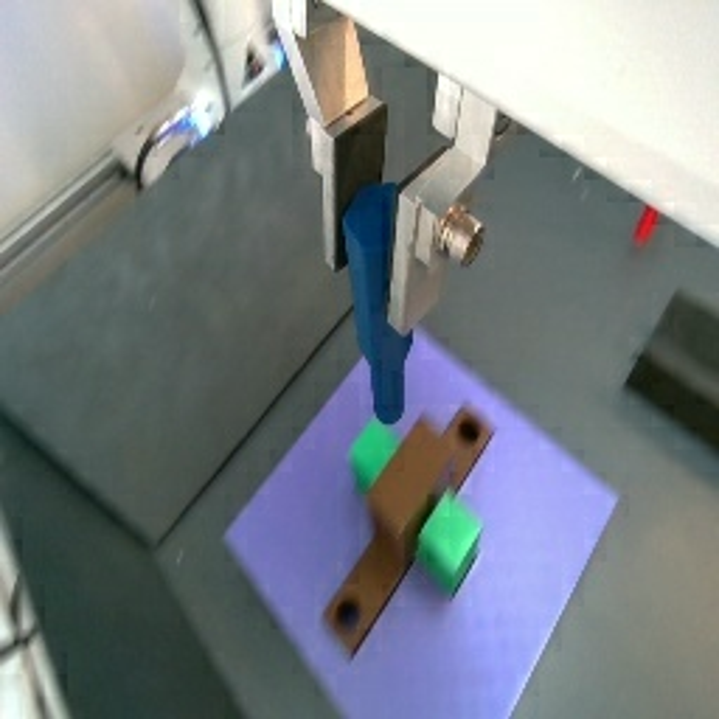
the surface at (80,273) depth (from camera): 398 millimeters
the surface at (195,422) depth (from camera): 448 millimeters
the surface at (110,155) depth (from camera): 766 millimeters
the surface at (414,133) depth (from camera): 557 millimeters
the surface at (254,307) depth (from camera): 472 millimeters
